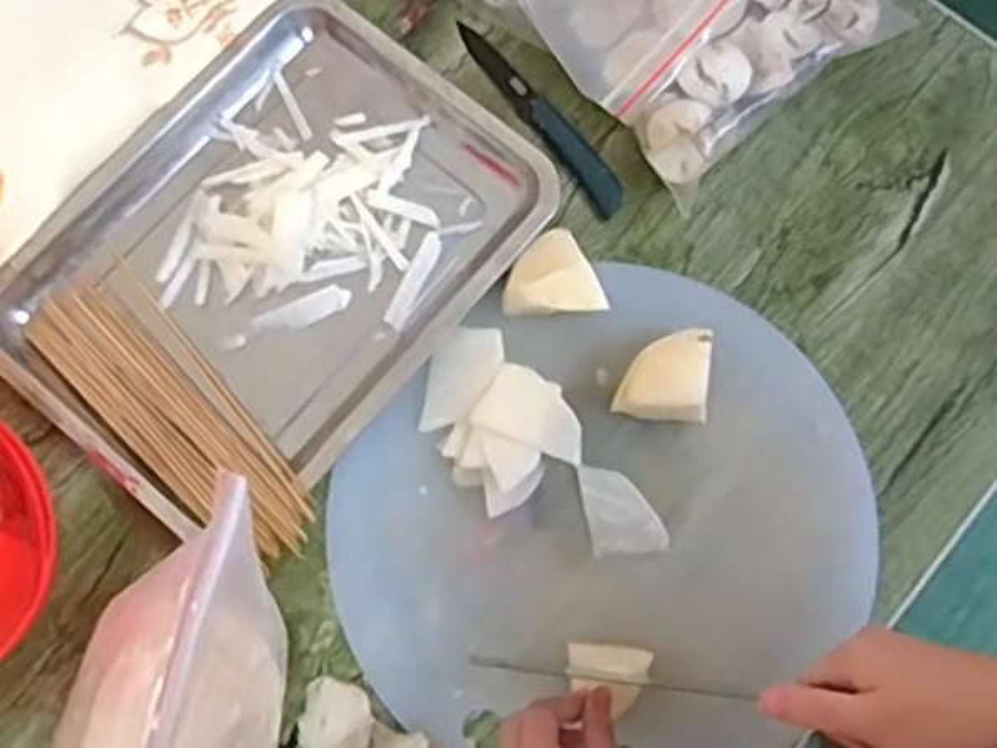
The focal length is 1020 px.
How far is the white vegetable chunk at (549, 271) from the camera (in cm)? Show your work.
Edge pixels: (502, 300), (608, 301)
True size across the line of sight ≈ 7.2 cm
Size in pixels = √((608 - 502)² + (301 - 300)²) = 106 px
Depth = focal length · true size / size in pixels = 1020 · 7.2 / 106 = 69.3 cm
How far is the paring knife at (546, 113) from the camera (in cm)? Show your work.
Edge pixels: (457, 20), (612, 217)
True size across the line of sight ≈ 18.3 cm
Size in pixels = √((612 - 457)² + (217 - 20)²) = 251 px
Depth = focal length · true size / size in pixels = 1020 · 18.3 / 251 = 74.4 cm
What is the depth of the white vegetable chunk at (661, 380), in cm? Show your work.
Edge pixels: (610, 405), (707, 404)
True size across the line of sight ≈ 6.3 cm
Size in pixels = √((707 - 610)² + (405 - 404)²) = 97 px
Depth = focal length · true size / size in pixels = 1020 · 6.3 / 97 = 66.2 cm
